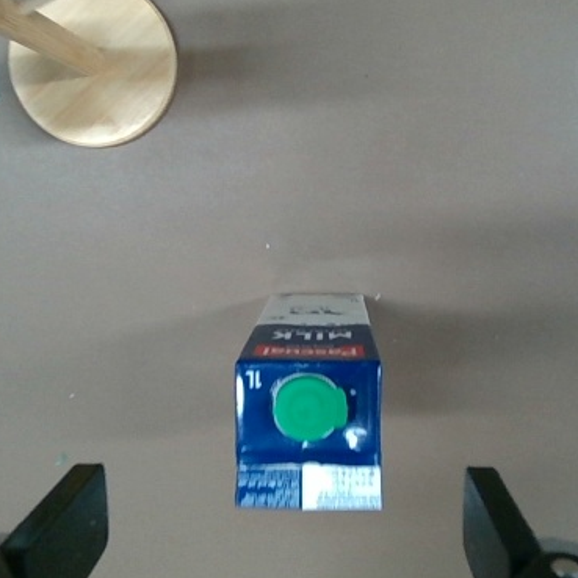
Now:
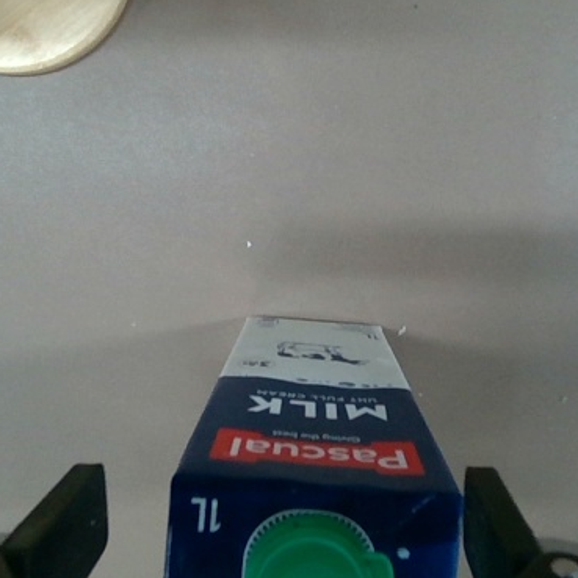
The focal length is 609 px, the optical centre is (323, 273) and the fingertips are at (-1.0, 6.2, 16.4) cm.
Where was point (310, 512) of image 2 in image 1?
[306, 374]
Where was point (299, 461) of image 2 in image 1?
[300, 355]
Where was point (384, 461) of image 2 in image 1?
[344, 353]
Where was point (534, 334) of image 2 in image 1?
[472, 294]
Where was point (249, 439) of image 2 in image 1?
[273, 348]
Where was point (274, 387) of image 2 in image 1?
[287, 327]
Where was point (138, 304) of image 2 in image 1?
[196, 292]
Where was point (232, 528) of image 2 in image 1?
[267, 384]
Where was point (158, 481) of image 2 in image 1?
[220, 415]
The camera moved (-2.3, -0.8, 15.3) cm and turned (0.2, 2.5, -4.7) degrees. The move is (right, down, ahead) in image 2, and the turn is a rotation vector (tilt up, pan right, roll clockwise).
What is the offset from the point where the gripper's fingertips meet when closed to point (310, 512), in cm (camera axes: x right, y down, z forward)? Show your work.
Same point in image 1: (306, 374)
Lens distortion: small
Without the rotation = (306, 374) rotated by (-0.2, -2.5, 4.7) degrees = (271, 374)
Parallax in y = 374 − 512 = -138 px
Pixels from centre = 374 − 273 = 101 px
Depth = (focal length × move down − pixels from centre × move ahead) ÷ parallax = (609 × (-0.8) − 101 × 15.3) ÷ (-138) = (-487.2 − 1545.3) ÷ (-138) = -2032.5 ÷ (-138) = 14.7 cm
Right of the camera = (x − centre x) × depth ÷ focal length = (310 − 323) × 14.7 ÷ 609 = -0.3 cm
Down from the camera = (y − centre y) × depth ÷ focal length = (512 − 273) × 14.7 ÷ 609 = 5.8 cm
Offset = (right, down, depth) − fingertips = (-0.3, 5.8, 14.7) − (-1.0, 6.2, 16.4) = (0.7, -0.4, -1.7) cm
Between the fingers? yes
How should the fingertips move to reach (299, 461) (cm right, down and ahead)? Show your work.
Same point in image 1: (300, 355)
Lens distortion: small
Without the rotation = (300, 355) rotated by (-0.2, -2.5, 4.7) degrees = (267, 354)
Parallax in y = 354 − 461 = -107 px
Pixels from centre = 354 − 273 = 81 px
Depth = (focal length × move down − pixels from centre × move ahead) ÷ parallax = (609 × (-0.8) − 81 × 15.3) ÷ (-107) = (-487.2 − 1239.3) ÷ (-107) = -1726.5 ÷ (-107) = 16.1 cm
Right of the camera = (x − centre x) × depth ÷ focal length = (299 − 323) × 16.1 ÷ 609 = -0.6 cm
Down from the camera = (y − centre y) × depth ÷ focal length = (461 − 273) × 16.1 ÷ 609 = 5.0 cm
Offset = (right, down, depth) − fingertips = (-0.6, 5.0, 16.1) − (-1.0, 6.2, 16.4) = (0.4, -1.2, -0.3) cm
Between the fingers? maybe
